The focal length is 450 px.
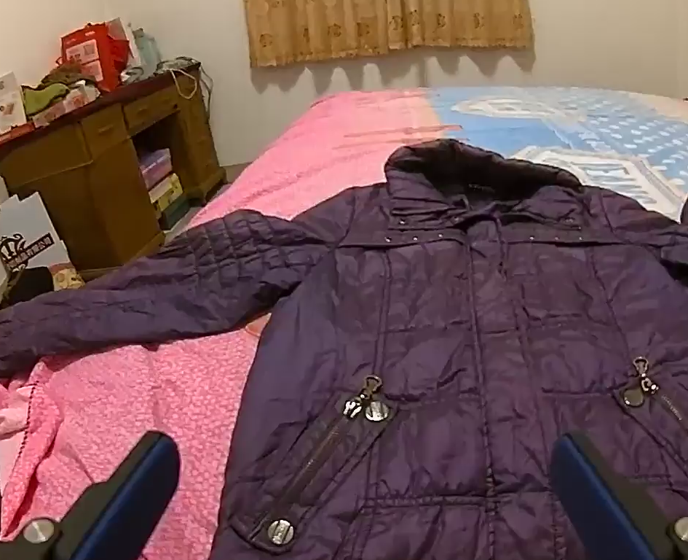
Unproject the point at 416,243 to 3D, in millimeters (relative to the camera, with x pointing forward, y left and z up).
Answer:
(467, -77, 38)

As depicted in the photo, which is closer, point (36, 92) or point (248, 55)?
point (36, 92)

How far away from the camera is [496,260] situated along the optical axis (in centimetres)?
42.5

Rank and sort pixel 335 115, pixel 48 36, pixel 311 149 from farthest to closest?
pixel 48 36
pixel 335 115
pixel 311 149

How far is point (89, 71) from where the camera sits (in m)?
1.698

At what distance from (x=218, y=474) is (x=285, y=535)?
75 mm

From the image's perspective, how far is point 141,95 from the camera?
1672 mm

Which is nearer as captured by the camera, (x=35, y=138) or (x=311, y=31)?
(x=35, y=138)

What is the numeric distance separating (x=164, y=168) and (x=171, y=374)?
1.829 metres

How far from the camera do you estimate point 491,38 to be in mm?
1890

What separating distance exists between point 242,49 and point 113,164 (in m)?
1.045

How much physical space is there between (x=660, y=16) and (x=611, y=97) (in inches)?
47.82

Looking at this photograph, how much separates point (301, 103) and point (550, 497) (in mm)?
2324

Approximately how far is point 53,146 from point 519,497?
5.667 ft

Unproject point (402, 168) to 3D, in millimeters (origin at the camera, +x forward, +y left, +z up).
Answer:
(560, -75, 145)

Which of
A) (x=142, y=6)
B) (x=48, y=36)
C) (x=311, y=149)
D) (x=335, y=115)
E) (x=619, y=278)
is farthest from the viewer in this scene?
(x=142, y=6)

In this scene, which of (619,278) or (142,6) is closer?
(619,278)

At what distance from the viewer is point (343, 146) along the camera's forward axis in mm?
847

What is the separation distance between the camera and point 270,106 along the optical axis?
227.7 centimetres

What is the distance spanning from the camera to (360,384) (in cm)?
31.5

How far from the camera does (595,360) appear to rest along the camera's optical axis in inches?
11.61

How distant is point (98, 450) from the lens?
0.277 metres

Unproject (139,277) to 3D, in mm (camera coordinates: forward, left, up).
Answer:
(456, 226, 5)
